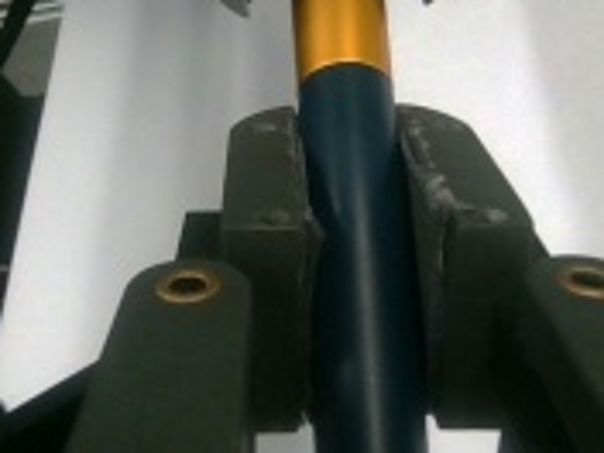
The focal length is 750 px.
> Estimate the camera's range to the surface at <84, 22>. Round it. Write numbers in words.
Twelve inches.
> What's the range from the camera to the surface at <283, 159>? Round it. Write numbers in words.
Three inches.
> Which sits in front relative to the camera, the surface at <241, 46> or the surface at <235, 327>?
The surface at <235, 327>.
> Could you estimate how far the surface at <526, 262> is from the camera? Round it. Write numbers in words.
Three inches.
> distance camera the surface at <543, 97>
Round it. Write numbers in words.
Nine inches.
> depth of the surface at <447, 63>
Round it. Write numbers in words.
Ten inches.
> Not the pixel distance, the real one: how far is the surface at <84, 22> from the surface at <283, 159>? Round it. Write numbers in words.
Nine inches.
